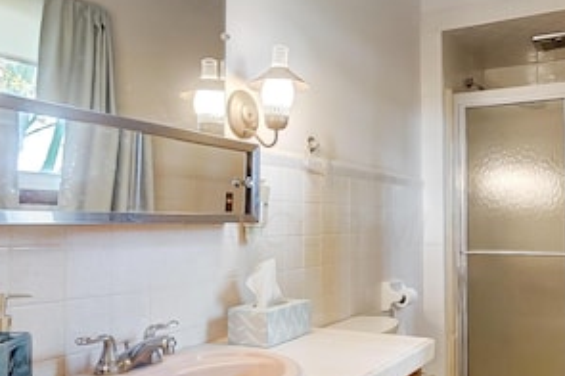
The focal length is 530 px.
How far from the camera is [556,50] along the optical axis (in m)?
3.03

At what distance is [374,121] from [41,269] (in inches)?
62.9

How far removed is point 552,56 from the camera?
3.12 meters

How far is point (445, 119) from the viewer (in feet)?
9.31

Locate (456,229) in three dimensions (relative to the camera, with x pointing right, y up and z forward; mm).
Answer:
(988, -236, 2873)

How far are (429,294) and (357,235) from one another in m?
0.85

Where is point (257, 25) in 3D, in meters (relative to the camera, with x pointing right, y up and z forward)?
(-0.06, 0.49, 1.71)

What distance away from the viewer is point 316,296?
73.3 inches

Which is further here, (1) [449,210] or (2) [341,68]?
(1) [449,210]

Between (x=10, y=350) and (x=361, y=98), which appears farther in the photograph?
(x=361, y=98)

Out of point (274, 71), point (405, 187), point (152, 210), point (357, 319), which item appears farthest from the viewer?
point (405, 187)

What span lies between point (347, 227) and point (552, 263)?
1.38 meters

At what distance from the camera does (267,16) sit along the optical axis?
69.0 inches

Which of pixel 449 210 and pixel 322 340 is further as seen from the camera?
pixel 449 210

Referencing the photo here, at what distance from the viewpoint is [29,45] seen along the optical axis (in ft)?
3.61

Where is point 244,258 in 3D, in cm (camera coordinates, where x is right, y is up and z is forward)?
(-10, -21, 158)

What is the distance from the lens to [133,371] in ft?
3.76

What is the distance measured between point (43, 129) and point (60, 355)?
44cm

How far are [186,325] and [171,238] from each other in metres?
0.22

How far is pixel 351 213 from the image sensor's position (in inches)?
83.0

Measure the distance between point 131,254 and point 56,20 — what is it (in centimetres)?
51

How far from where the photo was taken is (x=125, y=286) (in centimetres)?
124

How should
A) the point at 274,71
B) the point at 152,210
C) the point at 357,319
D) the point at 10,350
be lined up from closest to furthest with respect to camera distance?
the point at 10,350, the point at 152,210, the point at 274,71, the point at 357,319
